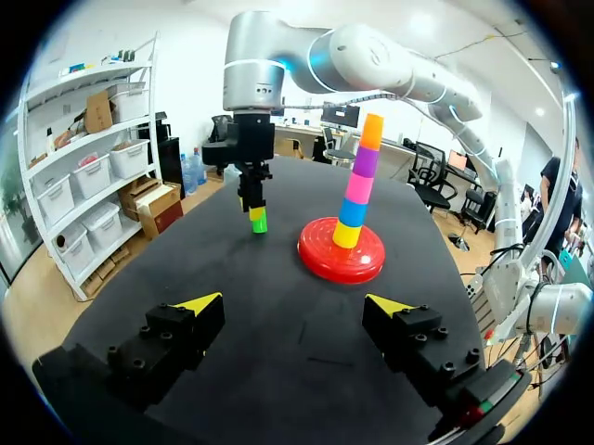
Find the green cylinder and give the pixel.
(261, 223)

